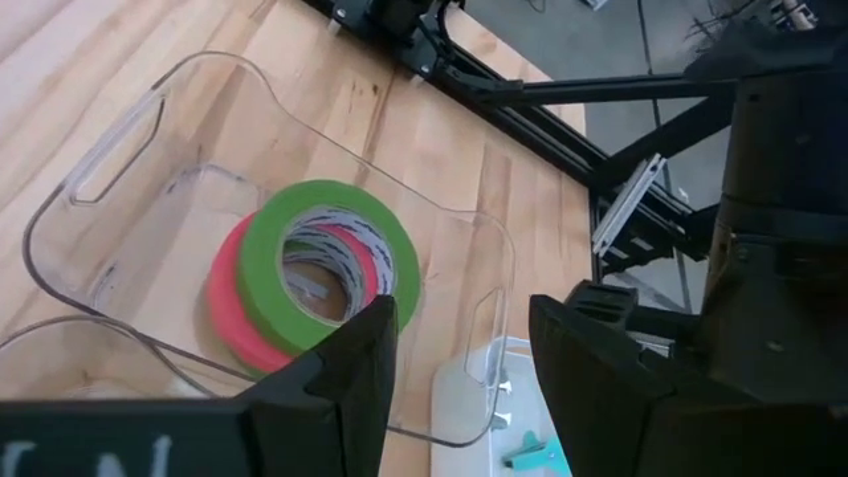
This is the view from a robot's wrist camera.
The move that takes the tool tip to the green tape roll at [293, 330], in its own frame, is 8.8 centimetres to the left, 7.6 centimetres down and 11.7 centimetres forward.
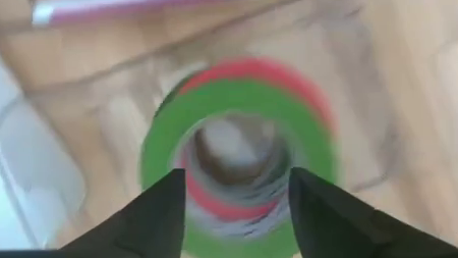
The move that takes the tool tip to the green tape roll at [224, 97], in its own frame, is 0.2 centimetres to the left, 0.4 centimetres up and 8.7 centimetres forward.
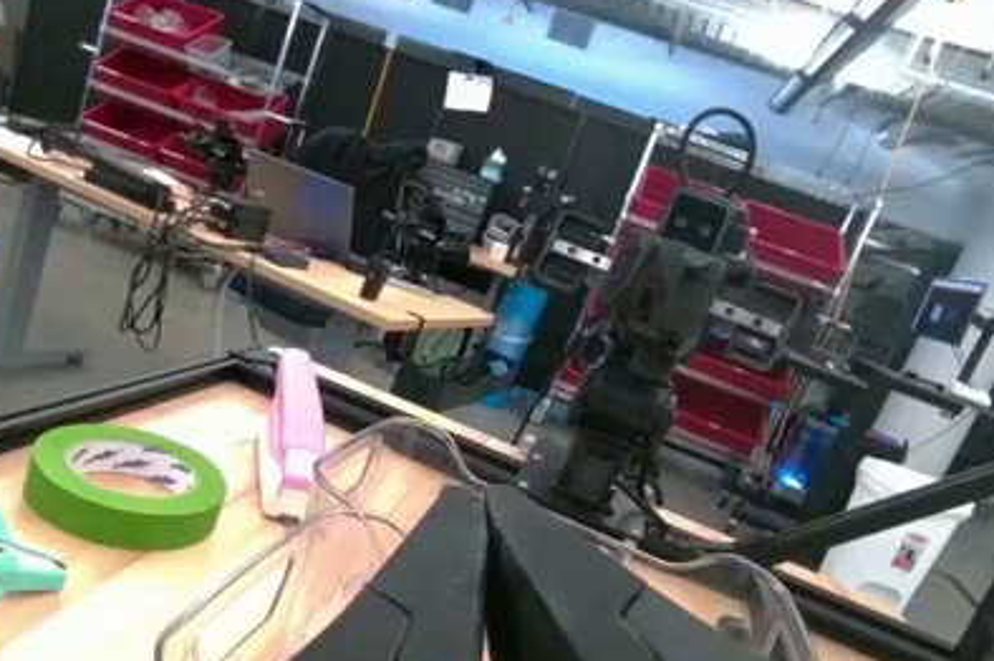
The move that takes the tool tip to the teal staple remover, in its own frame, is 20.7 centimetres to the left, 16.0 centimetres down and 24.1 centimetres forward.
